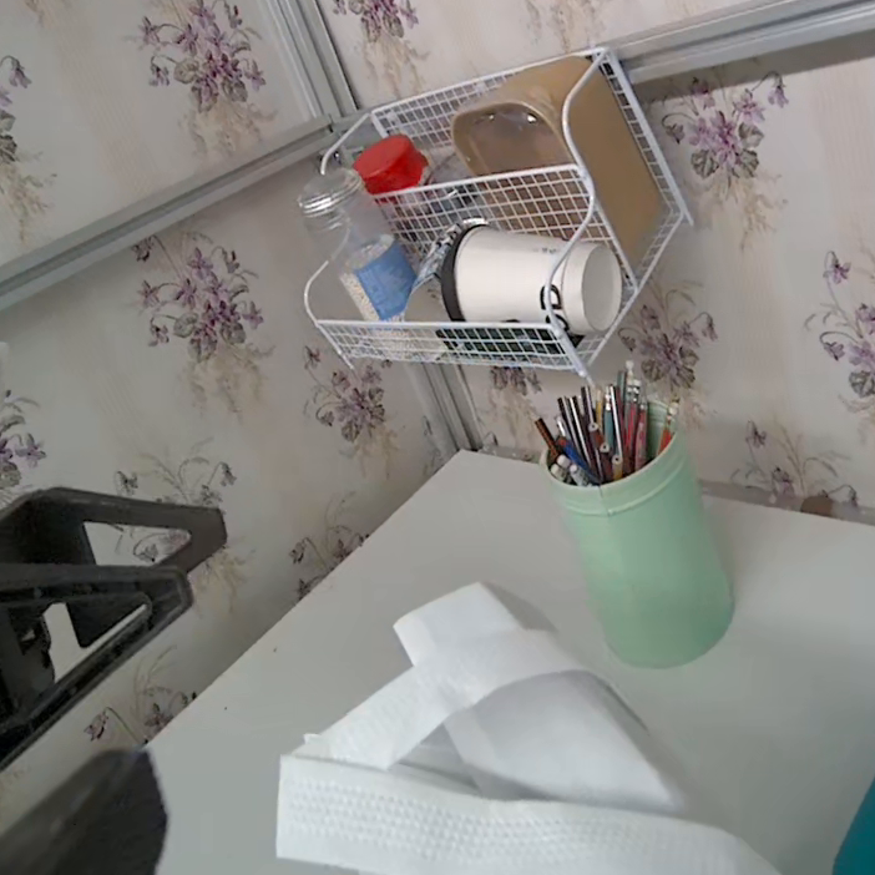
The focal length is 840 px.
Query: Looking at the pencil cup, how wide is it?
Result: approximately 96 millimetres
